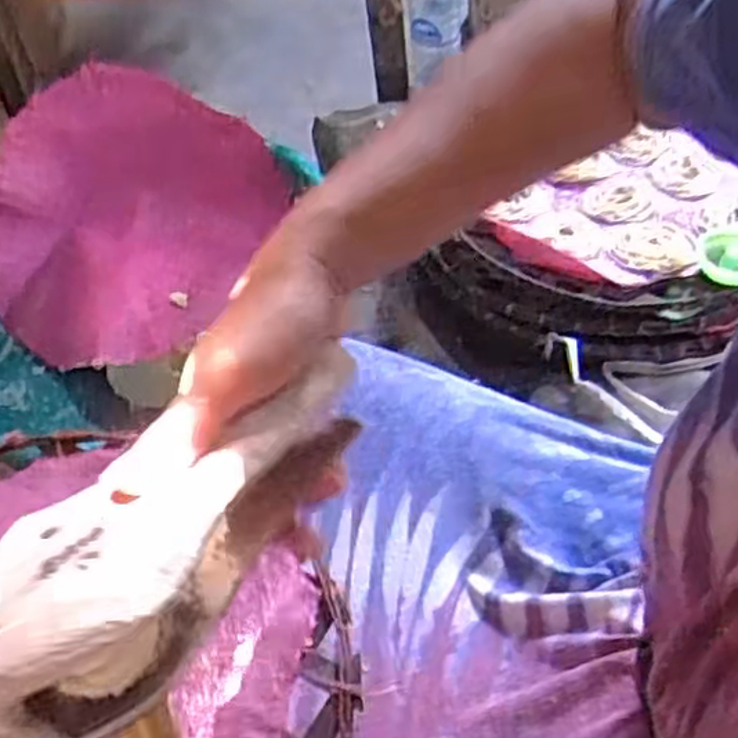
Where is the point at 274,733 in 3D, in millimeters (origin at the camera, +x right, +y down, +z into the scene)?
(-52, 198, 478)

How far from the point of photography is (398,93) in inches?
44.19

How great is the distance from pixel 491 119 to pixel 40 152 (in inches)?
27.61

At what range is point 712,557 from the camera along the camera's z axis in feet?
1.084

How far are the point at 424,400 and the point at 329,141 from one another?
47.3 centimetres

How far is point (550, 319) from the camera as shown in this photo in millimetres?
843

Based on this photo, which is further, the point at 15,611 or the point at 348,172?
the point at 348,172

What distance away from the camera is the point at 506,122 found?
1.359 ft

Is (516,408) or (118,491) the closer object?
(118,491)

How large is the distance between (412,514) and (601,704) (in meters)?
0.178

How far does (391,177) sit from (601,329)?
1.586 ft

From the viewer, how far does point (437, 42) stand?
1.105 meters

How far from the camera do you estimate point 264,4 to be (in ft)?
4.624

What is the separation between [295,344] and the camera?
14.44 inches

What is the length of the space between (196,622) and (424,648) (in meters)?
0.245

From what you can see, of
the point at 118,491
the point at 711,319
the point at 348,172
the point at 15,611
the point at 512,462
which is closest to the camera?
the point at 15,611

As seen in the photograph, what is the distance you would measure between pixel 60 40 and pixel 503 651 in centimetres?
126.3

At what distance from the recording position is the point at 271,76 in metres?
1.363

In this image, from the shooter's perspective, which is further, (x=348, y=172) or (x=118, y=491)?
(x=348, y=172)

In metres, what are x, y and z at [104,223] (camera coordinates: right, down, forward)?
(-0.292, -0.160, 0.986)

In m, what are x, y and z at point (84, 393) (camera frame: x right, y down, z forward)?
(-0.328, 0.028, 1.027)

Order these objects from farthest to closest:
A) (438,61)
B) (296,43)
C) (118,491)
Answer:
(296,43) > (438,61) > (118,491)

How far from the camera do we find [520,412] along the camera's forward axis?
650 millimetres
